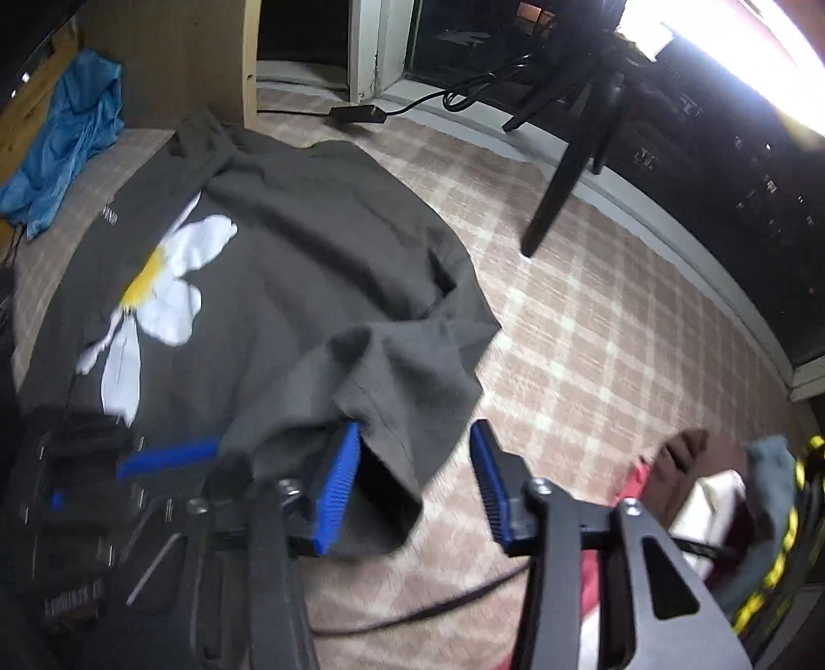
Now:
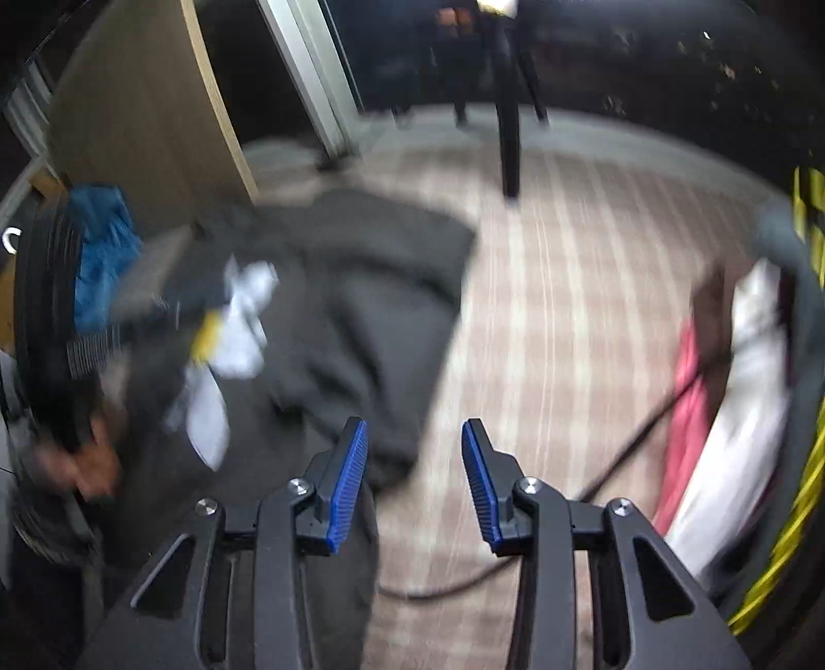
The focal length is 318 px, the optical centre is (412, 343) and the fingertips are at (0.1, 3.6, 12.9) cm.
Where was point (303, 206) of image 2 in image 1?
[295, 147]
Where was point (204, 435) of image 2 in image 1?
[116, 396]
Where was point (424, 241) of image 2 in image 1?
[414, 250]
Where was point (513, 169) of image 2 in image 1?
[550, 211]
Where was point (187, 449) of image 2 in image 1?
[97, 405]
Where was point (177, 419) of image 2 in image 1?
[91, 362]
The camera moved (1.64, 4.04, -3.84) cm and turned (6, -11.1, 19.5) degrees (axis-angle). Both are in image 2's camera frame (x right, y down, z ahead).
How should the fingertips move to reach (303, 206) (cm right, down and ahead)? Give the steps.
In image 1: (295, 147)
Lens distortion: too large to triangulate
Depth ≈ 29.3 cm
Right of the camera ≈ -11.2 cm
Down from the camera ≈ -14.1 cm
Offset = (right, down, depth) − fingertips = (-11.2, -14.1, 29.3) − (0.1, 3.6, 12.9) = (-11.3, -17.7, 16.4) cm
Between the fingers? no
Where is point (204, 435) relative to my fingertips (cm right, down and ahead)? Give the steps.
In image 1: (116, 396)
Lens distortion: too large to triangulate
Depth ≈ 21.0 cm
Right of the camera ≈ -16.9 cm
Down from the camera ≈ 7.5 cm
Offset = (right, down, depth) − fingertips = (-16.9, 7.5, 21.0) − (0.1, 3.6, 12.9) = (-17.0, 3.9, 8.1) cm
Between the fingers? no
